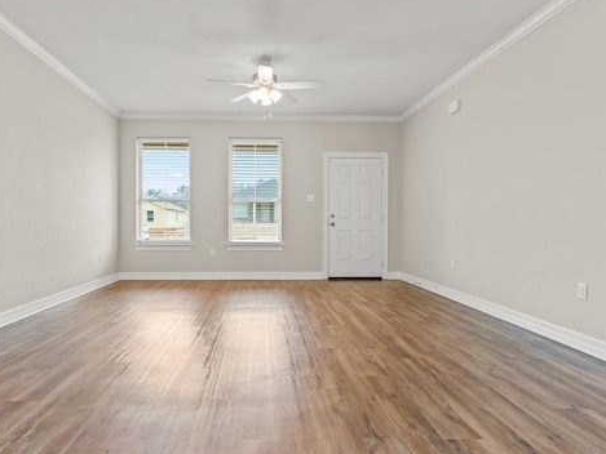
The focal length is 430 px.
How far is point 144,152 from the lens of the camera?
7.09m

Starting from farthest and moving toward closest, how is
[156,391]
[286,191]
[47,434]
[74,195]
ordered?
[286,191]
[74,195]
[156,391]
[47,434]

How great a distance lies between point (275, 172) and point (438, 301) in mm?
3429

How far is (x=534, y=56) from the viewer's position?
392 cm

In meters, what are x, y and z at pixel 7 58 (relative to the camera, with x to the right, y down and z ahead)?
(-2.71, -1.54, 3.77)

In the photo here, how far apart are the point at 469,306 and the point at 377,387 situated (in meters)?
2.90

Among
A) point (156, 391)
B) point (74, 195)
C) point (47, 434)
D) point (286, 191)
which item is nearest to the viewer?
point (47, 434)

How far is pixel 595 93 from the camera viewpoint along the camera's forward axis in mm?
3227

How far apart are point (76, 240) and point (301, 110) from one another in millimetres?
3855

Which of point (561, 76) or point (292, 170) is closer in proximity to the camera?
point (561, 76)

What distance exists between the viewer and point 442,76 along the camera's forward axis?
544cm

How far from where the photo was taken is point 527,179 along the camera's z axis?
157 inches

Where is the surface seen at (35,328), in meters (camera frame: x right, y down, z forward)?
(-2.32, 0.88, 3.60)

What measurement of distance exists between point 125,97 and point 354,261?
443 centimetres

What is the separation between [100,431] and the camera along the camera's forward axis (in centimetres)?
181

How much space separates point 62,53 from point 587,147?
16.2 feet

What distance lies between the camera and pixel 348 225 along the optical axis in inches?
292

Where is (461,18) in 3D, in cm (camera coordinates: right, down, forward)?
(139, -184, 390)

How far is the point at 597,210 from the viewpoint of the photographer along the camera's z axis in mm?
3187

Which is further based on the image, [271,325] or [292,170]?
[292,170]

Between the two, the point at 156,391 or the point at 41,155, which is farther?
the point at 41,155

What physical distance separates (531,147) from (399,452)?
10.4ft

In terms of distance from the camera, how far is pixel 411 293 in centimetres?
588
